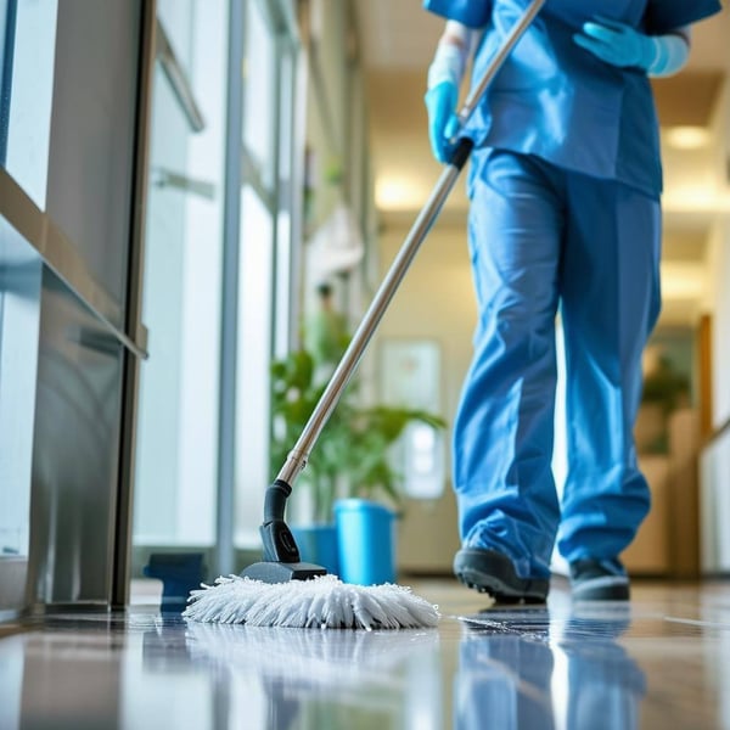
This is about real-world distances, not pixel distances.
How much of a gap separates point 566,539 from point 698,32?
4370 millimetres

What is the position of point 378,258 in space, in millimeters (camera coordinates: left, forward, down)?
(-97, 7910, -737)

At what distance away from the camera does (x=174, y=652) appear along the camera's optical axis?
655mm

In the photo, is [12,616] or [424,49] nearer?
[12,616]

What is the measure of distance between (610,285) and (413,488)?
540cm

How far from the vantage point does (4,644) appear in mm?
728

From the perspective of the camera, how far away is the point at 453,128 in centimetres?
177

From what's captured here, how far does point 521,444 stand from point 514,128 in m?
0.47

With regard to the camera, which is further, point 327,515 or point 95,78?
point 327,515

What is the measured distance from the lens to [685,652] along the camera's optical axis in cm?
70

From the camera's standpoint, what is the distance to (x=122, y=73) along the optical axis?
141 cm

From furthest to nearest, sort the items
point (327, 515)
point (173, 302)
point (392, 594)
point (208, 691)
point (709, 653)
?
point (327, 515) → point (173, 302) → point (392, 594) → point (709, 653) → point (208, 691)

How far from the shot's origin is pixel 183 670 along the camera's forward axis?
0.55 meters

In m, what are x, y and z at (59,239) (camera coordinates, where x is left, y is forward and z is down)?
(0.28, 1.03, -0.11)

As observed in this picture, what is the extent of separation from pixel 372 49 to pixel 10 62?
5173mm

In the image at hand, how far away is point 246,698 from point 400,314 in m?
7.20

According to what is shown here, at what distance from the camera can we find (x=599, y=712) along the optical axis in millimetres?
412

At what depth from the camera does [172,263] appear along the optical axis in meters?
2.09

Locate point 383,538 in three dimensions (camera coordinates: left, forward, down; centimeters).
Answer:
(-5, 317, 48)

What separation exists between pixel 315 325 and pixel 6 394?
9.10ft

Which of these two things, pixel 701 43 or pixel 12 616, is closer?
pixel 12 616

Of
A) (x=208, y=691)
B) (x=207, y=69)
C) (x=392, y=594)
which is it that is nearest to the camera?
(x=208, y=691)

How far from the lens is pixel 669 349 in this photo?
8344 mm
